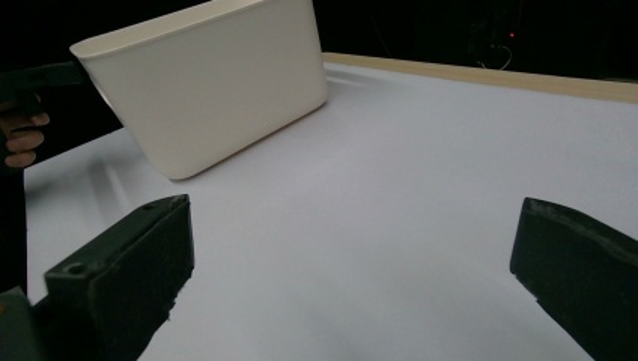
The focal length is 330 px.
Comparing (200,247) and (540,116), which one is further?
(540,116)

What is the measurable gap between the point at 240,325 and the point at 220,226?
10.5cm

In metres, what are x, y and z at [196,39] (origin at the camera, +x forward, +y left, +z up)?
(0.308, 0.115, 0.133)

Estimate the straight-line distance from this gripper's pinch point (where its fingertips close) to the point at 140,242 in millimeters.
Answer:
64

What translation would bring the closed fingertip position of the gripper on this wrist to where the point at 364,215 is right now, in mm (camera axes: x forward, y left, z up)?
(149, -28, -22)

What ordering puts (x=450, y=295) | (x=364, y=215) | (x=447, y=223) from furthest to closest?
1. (x=364, y=215)
2. (x=447, y=223)
3. (x=450, y=295)

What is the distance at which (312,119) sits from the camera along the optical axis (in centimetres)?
42.4

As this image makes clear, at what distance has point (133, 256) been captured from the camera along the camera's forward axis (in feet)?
0.212

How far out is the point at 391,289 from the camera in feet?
0.666

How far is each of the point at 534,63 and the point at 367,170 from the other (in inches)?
56.44

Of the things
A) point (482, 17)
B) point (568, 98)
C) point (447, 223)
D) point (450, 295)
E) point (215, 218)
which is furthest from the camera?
point (482, 17)

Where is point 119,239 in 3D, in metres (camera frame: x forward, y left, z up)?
(0.066, 0.040, -0.012)

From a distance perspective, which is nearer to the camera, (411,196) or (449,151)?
(411,196)

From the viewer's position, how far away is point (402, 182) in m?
0.285

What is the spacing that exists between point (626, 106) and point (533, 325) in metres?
0.262

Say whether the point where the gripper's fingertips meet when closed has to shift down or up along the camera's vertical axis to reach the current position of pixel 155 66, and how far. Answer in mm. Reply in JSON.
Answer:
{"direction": "up", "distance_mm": 110}

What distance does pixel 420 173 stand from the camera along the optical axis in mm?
289

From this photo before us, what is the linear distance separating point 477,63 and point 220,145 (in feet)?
4.933

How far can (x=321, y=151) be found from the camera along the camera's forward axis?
35.8 cm

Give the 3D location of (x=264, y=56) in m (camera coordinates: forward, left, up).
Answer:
(0.359, 0.060, 0.136)

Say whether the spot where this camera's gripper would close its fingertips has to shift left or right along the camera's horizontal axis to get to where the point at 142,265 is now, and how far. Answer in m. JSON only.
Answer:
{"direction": "left", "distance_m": 0.045}

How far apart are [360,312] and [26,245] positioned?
362 millimetres

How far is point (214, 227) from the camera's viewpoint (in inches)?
11.52

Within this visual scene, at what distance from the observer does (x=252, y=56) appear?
1.147ft

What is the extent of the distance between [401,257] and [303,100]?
26.0cm

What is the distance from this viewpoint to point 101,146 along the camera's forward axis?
51.2 centimetres
